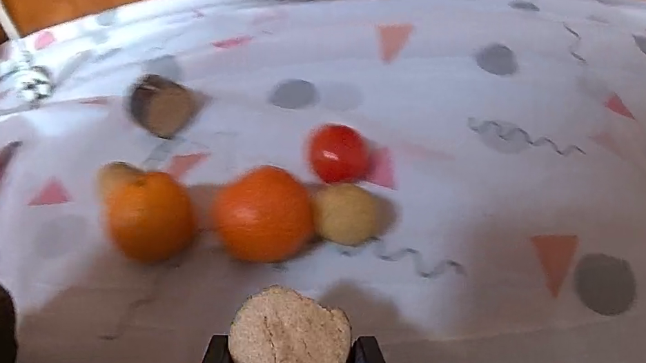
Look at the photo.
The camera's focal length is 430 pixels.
Quick check: width of the small potato-like fruit at (345,211) in mm?
25 millimeters
Depth check: which is nearer the camera, the red tomato or the small potato-like fruit at (345,211)?
1. the red tomato 2. the small potato-like fruit
2.
What's the length of the vector from the red tomato at (337,152) to the small potato-like fruit at (345,211)?
1. 7 millimeters 2. 12 millimeters 3. 38 millimeters 4. 22 millimeters
3.
